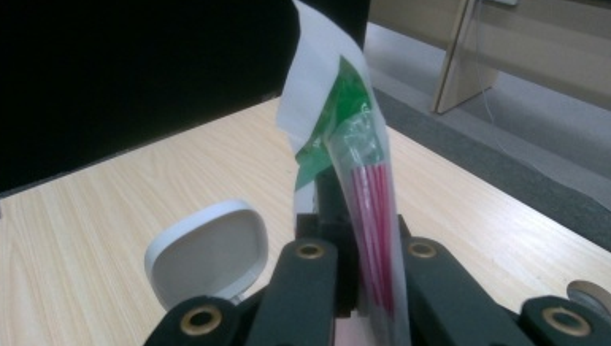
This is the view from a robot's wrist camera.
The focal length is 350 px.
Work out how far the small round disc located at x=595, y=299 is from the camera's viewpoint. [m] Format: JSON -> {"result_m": 0.347}
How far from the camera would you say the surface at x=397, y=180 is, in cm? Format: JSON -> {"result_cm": 48.1}
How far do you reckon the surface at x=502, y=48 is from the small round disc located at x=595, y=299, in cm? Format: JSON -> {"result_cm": 133.6}
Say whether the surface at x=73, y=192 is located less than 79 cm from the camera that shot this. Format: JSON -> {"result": true}
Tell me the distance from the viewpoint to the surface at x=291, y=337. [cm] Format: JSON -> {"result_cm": 5.0}
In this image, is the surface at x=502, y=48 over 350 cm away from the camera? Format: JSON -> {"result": false}
